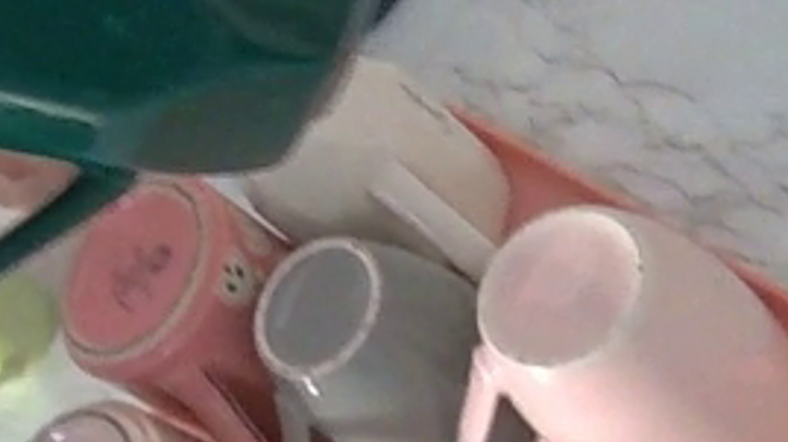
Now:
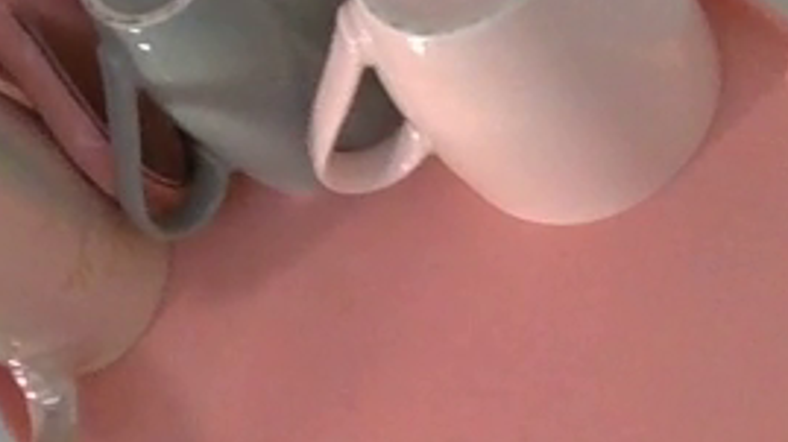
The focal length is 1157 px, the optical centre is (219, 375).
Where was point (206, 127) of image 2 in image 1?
out of view
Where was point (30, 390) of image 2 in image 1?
out of view
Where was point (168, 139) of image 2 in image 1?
out of view
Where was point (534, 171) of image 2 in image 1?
out of view
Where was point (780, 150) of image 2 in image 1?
out of view
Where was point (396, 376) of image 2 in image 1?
out of view
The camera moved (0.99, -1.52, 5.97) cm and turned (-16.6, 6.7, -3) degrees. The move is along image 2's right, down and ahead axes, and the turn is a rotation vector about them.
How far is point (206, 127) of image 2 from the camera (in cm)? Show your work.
In image 1: out of view, so can't triangulate
Depth by eye ≈ 34.3 cm
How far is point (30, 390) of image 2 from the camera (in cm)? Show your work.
In image 1: out of view, so can't triangulate
Depth by eye ≈ 39.5 cm
